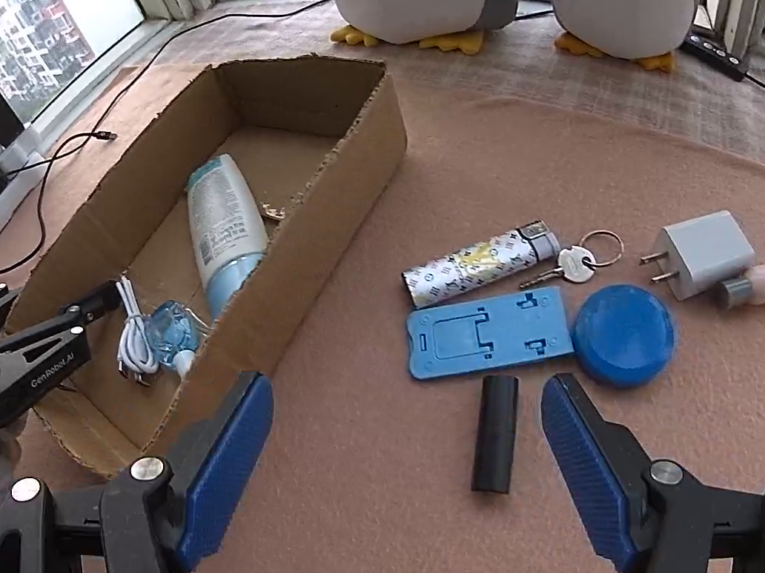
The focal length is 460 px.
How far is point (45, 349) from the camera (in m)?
0.187
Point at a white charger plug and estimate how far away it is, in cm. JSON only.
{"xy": [697, 253], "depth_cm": 19.4}
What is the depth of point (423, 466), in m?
0.189
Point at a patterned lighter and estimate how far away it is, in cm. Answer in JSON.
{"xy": [516, 249], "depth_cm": 23.1}
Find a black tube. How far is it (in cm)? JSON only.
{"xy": [499, 390], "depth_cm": 18.9}
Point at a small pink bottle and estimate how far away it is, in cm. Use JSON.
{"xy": [763, 283], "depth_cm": 18.2}
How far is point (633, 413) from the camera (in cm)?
18.2
